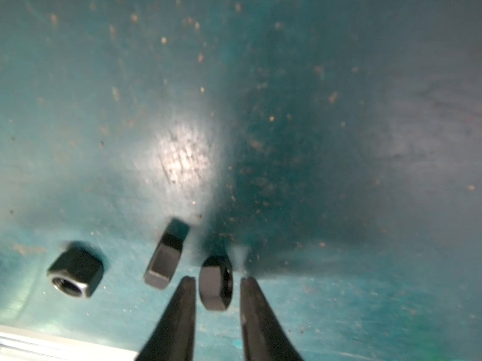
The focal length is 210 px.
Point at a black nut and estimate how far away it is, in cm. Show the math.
Pixel: (216, 286)
Endpoints: (198, 283), (233, 283)
Size in pixels = 233 − 198 = 35 px
True size ≈ 1.5 cm
Distance = focal length × true size ÷ size in pixels = 210 × 1.5 ÷ 35 = 9.0 cm
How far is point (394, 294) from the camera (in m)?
0.085
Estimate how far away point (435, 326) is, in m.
0.090
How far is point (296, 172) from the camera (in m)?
0.067
